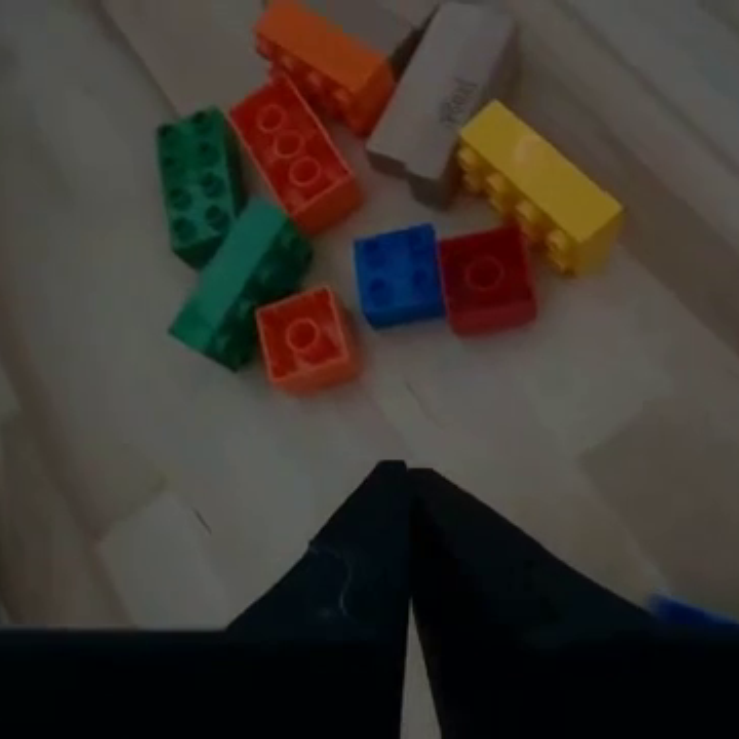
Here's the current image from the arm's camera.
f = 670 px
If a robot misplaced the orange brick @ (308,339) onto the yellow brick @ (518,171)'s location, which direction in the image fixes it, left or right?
left
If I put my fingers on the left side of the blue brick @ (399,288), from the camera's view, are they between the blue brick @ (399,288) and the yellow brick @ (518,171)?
no
